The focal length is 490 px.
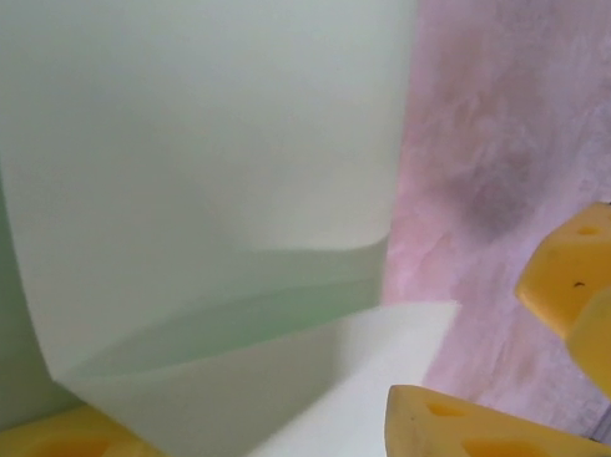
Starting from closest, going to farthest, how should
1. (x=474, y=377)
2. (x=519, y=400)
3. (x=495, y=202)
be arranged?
1. (x=495, y=202)
2. (x=474, y=377)
3. (x=519, y=400)

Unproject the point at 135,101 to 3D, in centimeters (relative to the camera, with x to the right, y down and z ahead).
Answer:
(-2.6, -2.0, 7.5)

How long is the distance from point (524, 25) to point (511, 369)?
0.155m

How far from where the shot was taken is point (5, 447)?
6.4 cm

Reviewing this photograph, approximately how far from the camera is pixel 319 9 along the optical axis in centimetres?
9.8

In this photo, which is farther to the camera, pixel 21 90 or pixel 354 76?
pixel 354 76

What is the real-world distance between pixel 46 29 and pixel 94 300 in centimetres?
4.1

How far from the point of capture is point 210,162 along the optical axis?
0.087 m

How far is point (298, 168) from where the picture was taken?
10.4cm

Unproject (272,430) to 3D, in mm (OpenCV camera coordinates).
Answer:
(-8, 48, 115)

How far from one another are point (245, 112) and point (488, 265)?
13.1cm

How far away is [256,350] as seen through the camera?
10.7 cm

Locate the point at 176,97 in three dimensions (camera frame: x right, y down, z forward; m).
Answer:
(-0.021, -0.021, 0.080)

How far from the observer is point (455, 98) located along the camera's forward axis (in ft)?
0.471

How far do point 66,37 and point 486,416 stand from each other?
3.28 inches

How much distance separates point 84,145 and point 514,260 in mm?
182

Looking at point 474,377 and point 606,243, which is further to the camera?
point 474,377

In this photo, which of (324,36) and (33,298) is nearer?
(33,298)

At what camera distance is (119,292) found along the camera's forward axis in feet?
0.263

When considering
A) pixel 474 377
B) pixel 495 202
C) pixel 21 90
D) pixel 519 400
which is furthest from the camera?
pixel 519 400

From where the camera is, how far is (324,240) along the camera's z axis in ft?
0.380

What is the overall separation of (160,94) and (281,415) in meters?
0.079

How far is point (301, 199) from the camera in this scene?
10.7 cm
